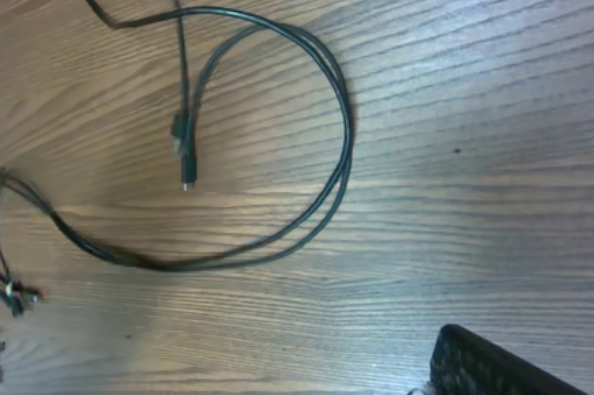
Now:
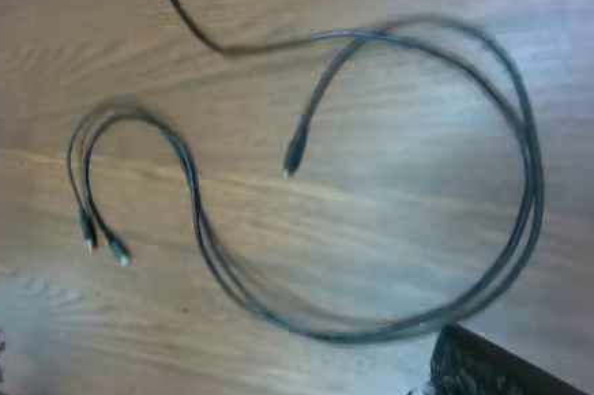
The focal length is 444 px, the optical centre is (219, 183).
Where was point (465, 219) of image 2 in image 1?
[335, 200]
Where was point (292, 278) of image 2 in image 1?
[211, 285]
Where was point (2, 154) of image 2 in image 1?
out of view
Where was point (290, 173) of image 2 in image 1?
[190, 185]
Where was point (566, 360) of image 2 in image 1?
[441, 305]
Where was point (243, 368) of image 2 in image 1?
[190, 379]
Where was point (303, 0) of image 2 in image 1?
[164, 34]
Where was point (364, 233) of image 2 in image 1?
[259, 230]
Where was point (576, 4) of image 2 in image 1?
out of view
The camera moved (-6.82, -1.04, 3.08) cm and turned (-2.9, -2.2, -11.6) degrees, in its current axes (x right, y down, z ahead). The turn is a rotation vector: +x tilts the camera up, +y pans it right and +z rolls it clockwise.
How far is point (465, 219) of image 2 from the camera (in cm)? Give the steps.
In image 1: (335, 200)
Lens distortion: small
With the camera's turn undone = (335, 200) rotated by (2.9, 2.2, 11.6) degrees = (349, 203)
Shift in x = 349 - 465 = -116 px
Pixels from centre = 349 - 219 = 130 px
Depth = (focal length * move right - pixels from centre * move ahead) / shift = (444 * (-6.82) - 130 * 3.08) / (-116) = (-3028.08 - 400.4) / (-116) = -3428.48 / (-116) = 29.6 cm
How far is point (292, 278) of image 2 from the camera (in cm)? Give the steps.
In image 1: (211, 285)
Lens distortion: small
With the camera's turn undone = (211, 285) rotated by (2.9, 2.2, 11.6) degrees = (210, 260)
Shift in x = 210 - 292 = -82 px
Pixels from centre = 210 - 219 = -9 px
Depth = (focal length * move right - pixels from centre * move ahead) / shift = (444 * (-6.82) - (-9) * 3.08) / (-82) = (-3028.08 - (-27.72)) / (-82) = -3000.36 / (-82) = 36.6 cm
